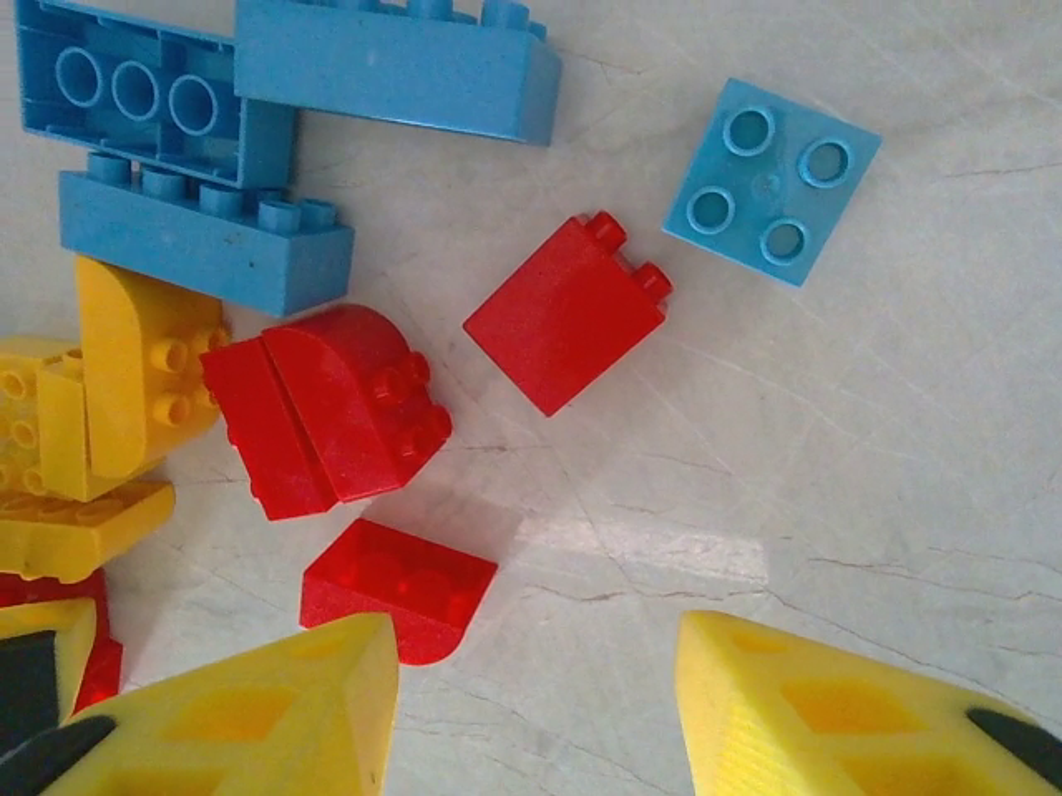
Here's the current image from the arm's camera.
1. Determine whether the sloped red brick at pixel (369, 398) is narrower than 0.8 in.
No.
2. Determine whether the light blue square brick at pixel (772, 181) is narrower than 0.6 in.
No.
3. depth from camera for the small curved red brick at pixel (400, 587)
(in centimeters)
17.9
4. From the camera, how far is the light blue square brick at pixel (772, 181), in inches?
5.0
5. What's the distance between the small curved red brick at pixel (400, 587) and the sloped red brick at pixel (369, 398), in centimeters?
5.7
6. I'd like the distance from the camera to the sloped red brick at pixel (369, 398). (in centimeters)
15.6
